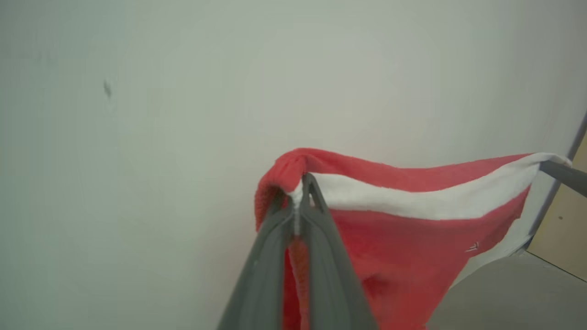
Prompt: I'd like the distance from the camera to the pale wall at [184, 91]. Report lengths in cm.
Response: 15.1 centimeters

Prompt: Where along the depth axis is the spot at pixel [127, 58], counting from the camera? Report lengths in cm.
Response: 13.3 centimeters

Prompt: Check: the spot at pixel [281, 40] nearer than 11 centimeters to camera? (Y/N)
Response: N

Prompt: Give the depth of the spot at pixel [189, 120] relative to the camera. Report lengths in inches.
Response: 6.2 inches

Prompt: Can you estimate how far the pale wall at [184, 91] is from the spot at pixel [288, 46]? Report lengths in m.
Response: 0.085 meters

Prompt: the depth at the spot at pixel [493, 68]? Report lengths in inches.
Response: 13.0 inches

